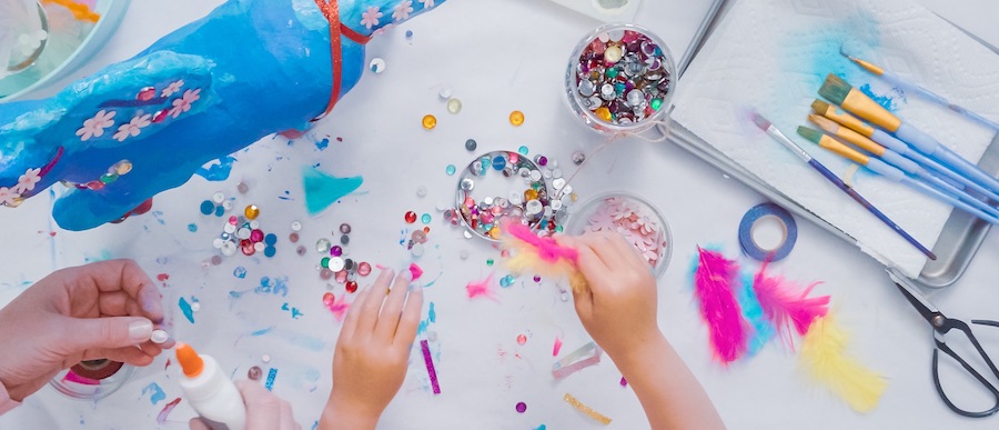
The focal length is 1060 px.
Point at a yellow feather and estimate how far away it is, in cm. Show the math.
Pixel: (839, 366)
Endpoints: (808, 328), (874, 407)
Size in the image = sqrt((874 - 808)^2 + (407 - 328)^2) = 103 px
Actual size: about 8.0 cm
Depth = focal length * actual size / size in the image = 1060 * 8.0 / 103 = 82.3 cm
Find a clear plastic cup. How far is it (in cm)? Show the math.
Pixel: (588, 102)
Endpoints: (569, 105), (672, 57)
Size in the image = sqrt((672 - 569)^2 + (105 - 57)^2) = 114 px
Actual size: about 8.5 cm
Depth = focal length * actual size / size in the image = 1060 * 8.5 / 114 = 79.0 cm
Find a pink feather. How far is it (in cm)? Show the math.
Pixel: (719, 305)
Endpoints: (708, 250), (732, 361)
Size in the image = sqrt((732 - 708)^2 + (361 - 250)^2) = 114 px
Actual size: about 8.9 cm
Depth = focal length * actual size / size in the image = 1060 * 8.9 / 114 = 82.8 cm
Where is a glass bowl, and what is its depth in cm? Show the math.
Pixel: (618, 79)
Endpoints: (588, 126), (652, 32)
Size in the image = sqrt((652 - 588)^2 + (126 - 32)^2) = 114 px
Actual size: about 8.5 cm
Depth = focal length * actual size / size in the image = 1060 * 8.5 / 114 = 79.0 cm
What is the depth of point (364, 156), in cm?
84.0
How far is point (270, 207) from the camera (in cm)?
83.9
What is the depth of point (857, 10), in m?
0.799
